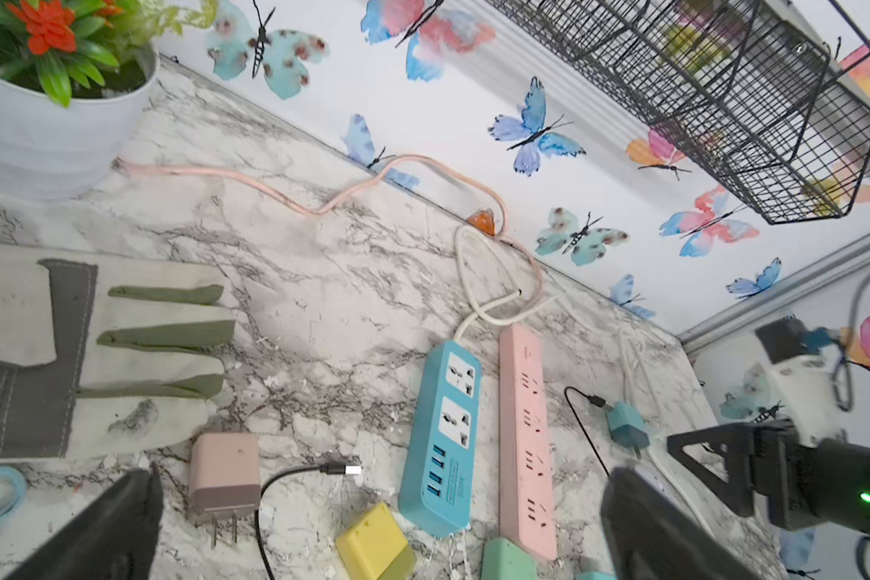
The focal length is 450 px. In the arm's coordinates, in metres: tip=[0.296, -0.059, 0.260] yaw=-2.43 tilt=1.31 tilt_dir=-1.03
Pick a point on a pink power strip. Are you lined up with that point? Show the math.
Pink power strip: pixel (526, 436)
Spot straight below the gripper: below the picture
Error right in the picture: about 0.315 m
Error up in the picture: about 0.152 m
Picture right, in the arm's axes = (cos(yaw), sin(yaw)) = (cos(-2.43), sin(-2.43)) = (-0.757, -0.653)
Picture up, in the arm's axes = (-sin(yaw), cos(yaw)) = (0.653, -0.757)
Move = error right * picture right + error up * picture up = 0.315 * (-0.757, -0.653) + 0.152 * (0.653, -0.757) = (-0.139, -0.321) m
Target = tip + move = (0.296, -0.059) + (-0.139, -0.321) = (0.157, -0.380) m
Length of the move = sqrt((-0.139)^2 + (-0.321)^2) = 0.350 m
Lined up (within 0.02 m)? 0.350 >= 0.02, so no
